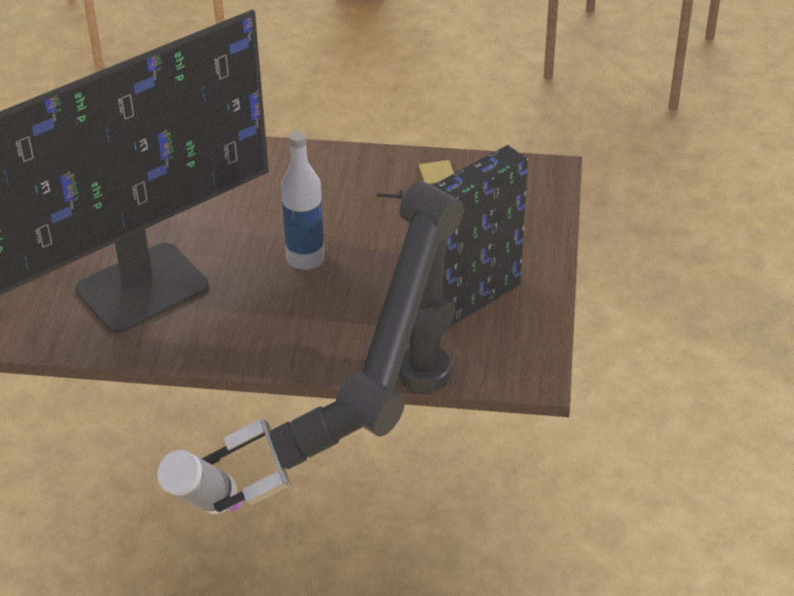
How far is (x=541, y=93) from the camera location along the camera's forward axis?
4.575 m

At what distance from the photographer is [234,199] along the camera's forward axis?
10.661 ft

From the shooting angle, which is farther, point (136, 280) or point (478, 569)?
point (478, 569)

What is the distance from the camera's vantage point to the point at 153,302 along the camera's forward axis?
3.015m

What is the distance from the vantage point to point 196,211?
126.87 inches

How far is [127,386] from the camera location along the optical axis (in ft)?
12.302

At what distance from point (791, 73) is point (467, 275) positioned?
209.5cm

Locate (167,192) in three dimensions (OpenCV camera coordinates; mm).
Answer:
(-429, -197, 2948)

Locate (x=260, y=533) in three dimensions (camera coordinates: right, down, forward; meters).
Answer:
(-0.296, 0.512, 3.431)

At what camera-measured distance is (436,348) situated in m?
2.809

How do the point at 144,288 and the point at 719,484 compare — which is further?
the point at 719,484

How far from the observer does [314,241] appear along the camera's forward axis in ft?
10.009

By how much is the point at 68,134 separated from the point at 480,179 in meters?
0.725

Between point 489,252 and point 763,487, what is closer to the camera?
point 489,252

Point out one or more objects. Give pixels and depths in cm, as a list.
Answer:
- bottle (195, 481): 236.7 cm

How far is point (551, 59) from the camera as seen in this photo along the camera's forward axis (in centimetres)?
457.1

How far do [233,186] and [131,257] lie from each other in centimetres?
23.9

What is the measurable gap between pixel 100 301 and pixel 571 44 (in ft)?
7.181
